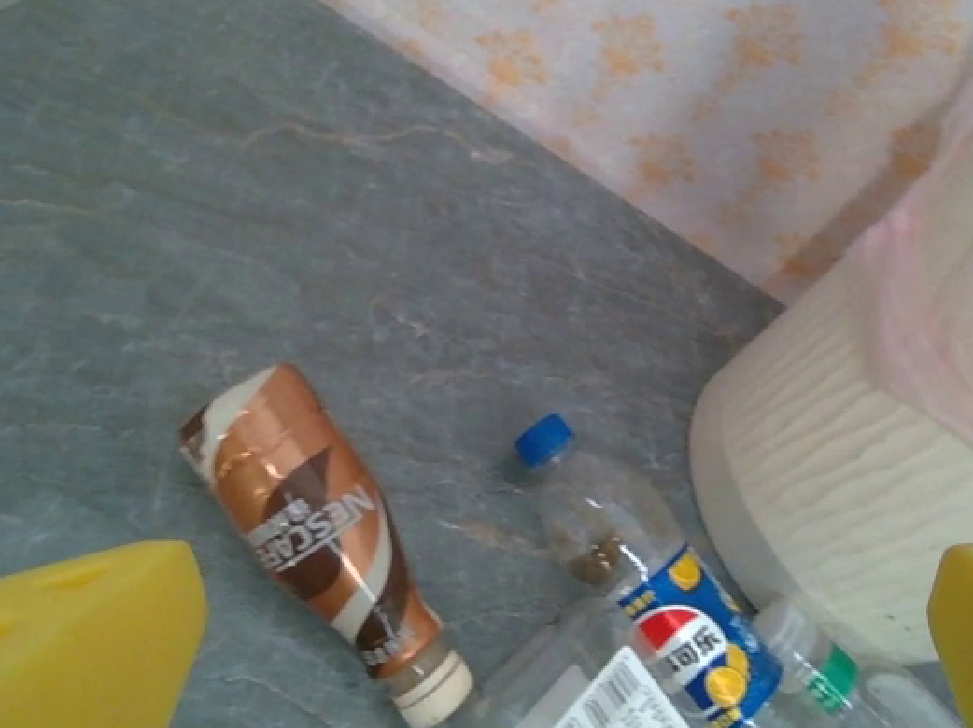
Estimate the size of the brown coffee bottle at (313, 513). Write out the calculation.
Physical span ≈ 16.4 cm
Edges: (225, 390), (455, 710)
Span in the image = sqrt((455 - 225)^2 + (710 - 390)^2) = 394 px
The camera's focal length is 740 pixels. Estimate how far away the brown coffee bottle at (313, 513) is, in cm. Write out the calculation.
Depth = focal length * physical span / span in the image = 740 * 16.4 / 394 = 30.8 cm
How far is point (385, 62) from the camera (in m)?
0.550
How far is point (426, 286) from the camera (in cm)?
45.5
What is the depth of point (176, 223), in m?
0.399
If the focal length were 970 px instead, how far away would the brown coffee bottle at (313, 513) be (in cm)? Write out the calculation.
Depth = focal length * physical span / span in the image = 970 * 16.4 / 394 = 40.4 cm
